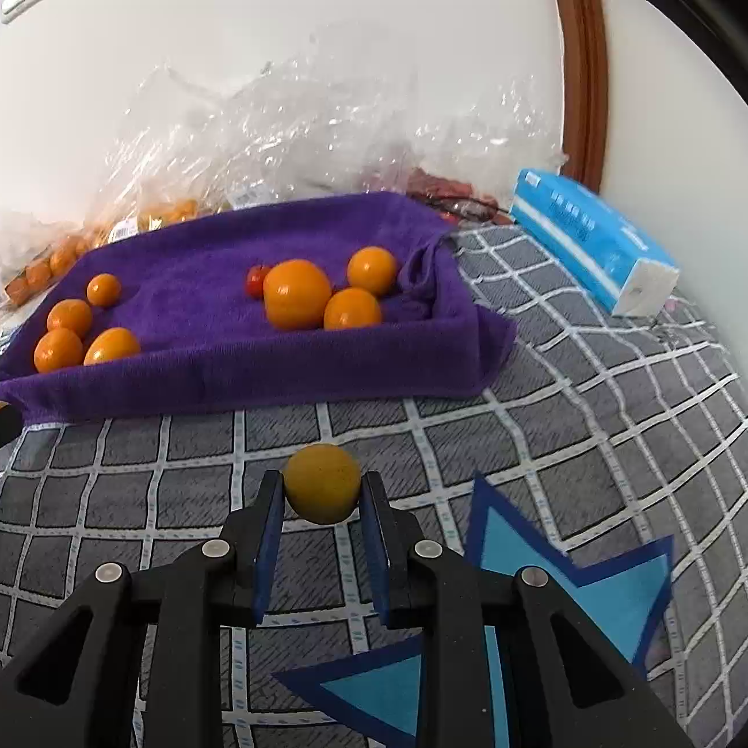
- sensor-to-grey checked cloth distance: 5 in
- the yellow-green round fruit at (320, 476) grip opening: 1 in
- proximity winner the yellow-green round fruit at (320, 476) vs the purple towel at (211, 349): The yellow-green round fruit
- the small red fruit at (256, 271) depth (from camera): 9 in
